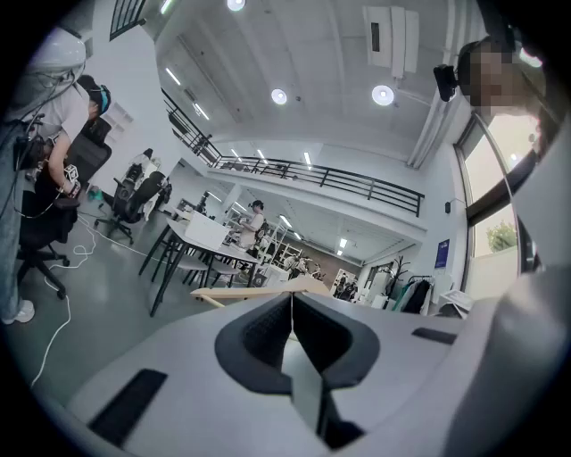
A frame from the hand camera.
how far away is the surface at (402,147) from the camera in this shot
Answer in feet.
Answer:
10.4 ft
If I drew a straight line from the surface at (333,168) to the surface at (282,120), how long would it be in feet?
Answer:
11.4 ft
Report the depth value at the surface at (394,148). Answer in feet.
Answer:
10.9 ft
What distance is the surface at (282,120) from the camera at in feet?
Answer:
16.0 ft
